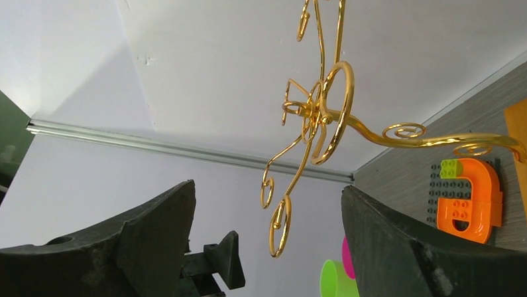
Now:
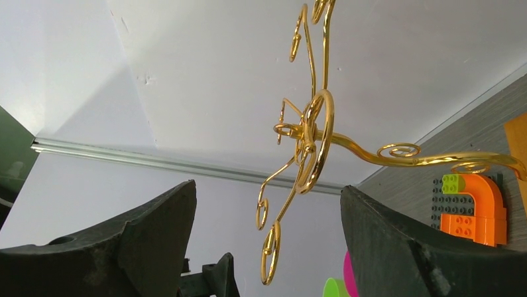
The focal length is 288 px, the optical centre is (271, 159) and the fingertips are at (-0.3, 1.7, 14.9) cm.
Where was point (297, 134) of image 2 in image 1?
[305, 112]
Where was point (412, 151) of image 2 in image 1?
[418, 131]
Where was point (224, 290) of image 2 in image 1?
[228, 267]
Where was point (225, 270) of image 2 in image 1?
[230, 248]
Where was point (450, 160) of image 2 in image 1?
[453, 141]
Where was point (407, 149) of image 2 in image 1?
[413, 130]
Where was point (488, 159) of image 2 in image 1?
[491, 140]
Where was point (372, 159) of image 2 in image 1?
[378, 140]
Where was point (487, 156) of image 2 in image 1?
[490, 137]
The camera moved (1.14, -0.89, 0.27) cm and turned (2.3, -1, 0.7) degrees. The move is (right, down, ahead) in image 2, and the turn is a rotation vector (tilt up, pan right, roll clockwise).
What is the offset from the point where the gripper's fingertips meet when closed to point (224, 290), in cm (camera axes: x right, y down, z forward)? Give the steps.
Same point in image 1: (228, 267)
Lens distortion: small
Without the rotation = (228, 267) rotated by (-2.3, 1, -0.7) degrees = (234, 281)
Parallax in x = 234 - 224 = 10 px
Pixels from centre = 234 - 271 = -37 px
Depth = (focal length × move right - pixels from centre × move ahead) / parallax = (288 × 1.14 - (-37) × 0.27) / 10 = (328.32 - (-9.99)) / 10 = 338.31 / 10 = 33.8 cm
Right of the camera ≈ -5.6 cm
Down from the camera ≈ 15.5 cm
From the fingertips = (right, down, depth) - fingertips = (-5.6, 15.5, 33.8) - (-0.3, 1.7, 14.9) = (-5.3, 13.8, 18.9) cm
Is that point where the fingertips would close? no
